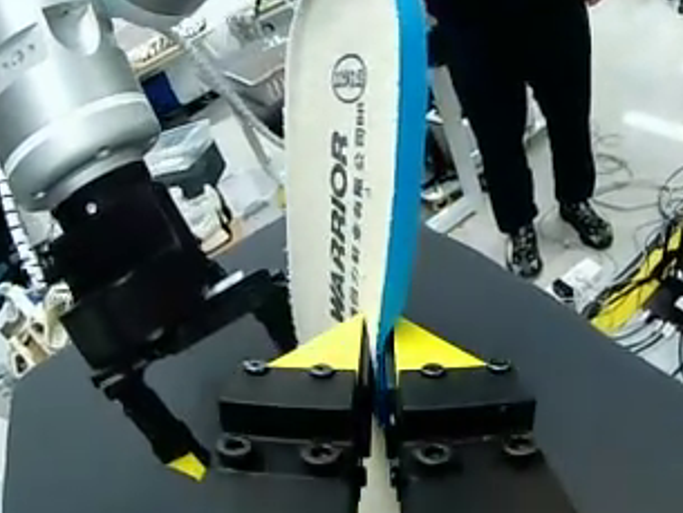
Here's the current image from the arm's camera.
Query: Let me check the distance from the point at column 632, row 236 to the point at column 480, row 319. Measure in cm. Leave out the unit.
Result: 122.9
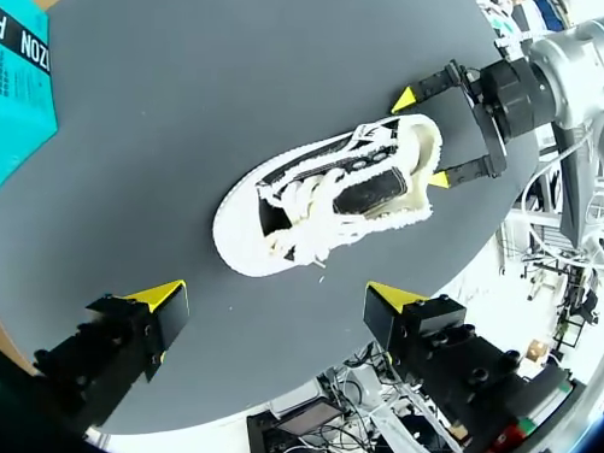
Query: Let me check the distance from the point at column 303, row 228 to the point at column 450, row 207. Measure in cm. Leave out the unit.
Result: 25.4
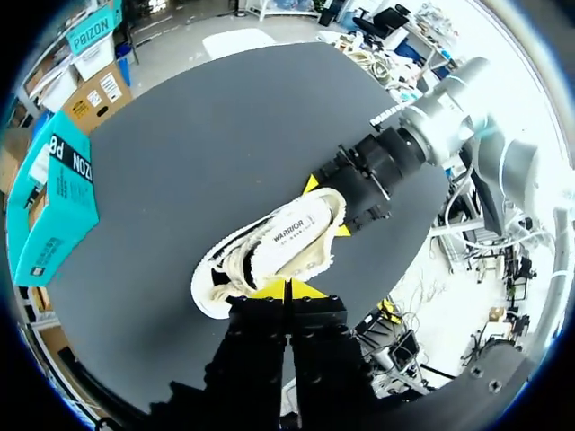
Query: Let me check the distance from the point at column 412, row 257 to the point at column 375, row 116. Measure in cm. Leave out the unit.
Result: 36.4
